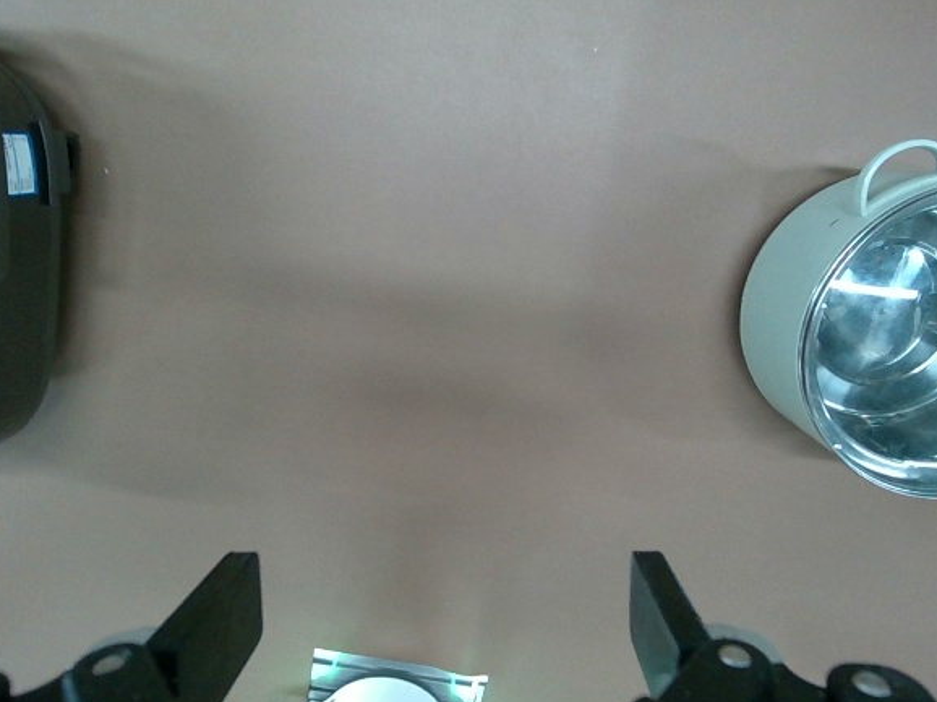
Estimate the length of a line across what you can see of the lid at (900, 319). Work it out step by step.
Actual size ≈ 21.9 cm
Edges: (900, 206), (900, 490)
Size in the image = 490 - 206 = 284 px
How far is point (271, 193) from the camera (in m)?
0.563
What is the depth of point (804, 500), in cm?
64.2
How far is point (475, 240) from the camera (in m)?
0.574
